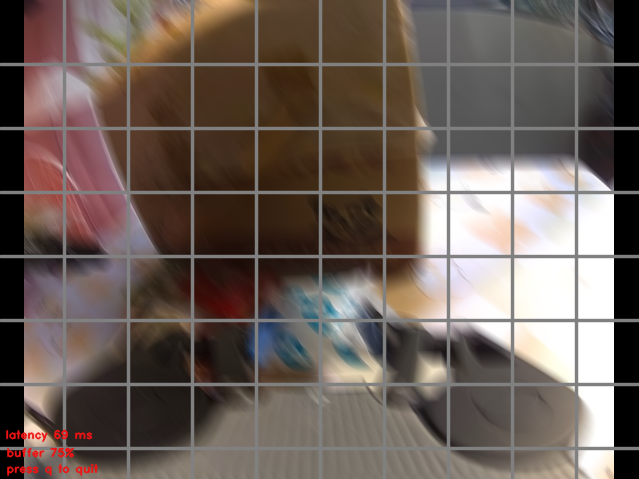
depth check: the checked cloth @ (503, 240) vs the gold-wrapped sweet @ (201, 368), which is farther The checked cloth, I'd say.
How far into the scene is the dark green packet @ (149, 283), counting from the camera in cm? Close to 24.3 cm.
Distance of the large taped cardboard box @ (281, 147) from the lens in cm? 15.6 cm from the camera.
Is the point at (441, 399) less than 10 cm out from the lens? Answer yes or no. Yes.
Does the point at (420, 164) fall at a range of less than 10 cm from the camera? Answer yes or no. No.
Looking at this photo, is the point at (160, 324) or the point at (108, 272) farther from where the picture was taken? Probably the point at (108, 272).
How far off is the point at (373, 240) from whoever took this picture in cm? 19.5 cm.
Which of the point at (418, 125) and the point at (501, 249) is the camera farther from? The point at (501, 249), I'd say.
